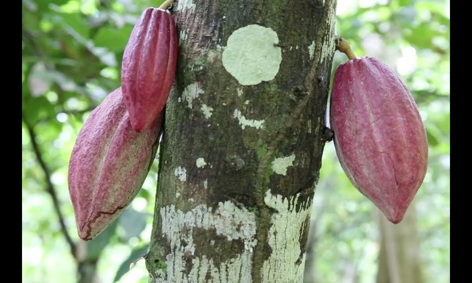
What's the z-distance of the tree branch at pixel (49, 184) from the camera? Approximately 1.295 m.
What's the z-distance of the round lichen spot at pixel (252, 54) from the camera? Approximately 0.653 m.
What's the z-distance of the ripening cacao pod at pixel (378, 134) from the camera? Approximately 0.663 m.
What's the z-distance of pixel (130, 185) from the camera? Approximately 0.687 m.
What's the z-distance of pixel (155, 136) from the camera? Approximately 0.691 m.
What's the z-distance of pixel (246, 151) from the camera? Approximately 0.638 m.
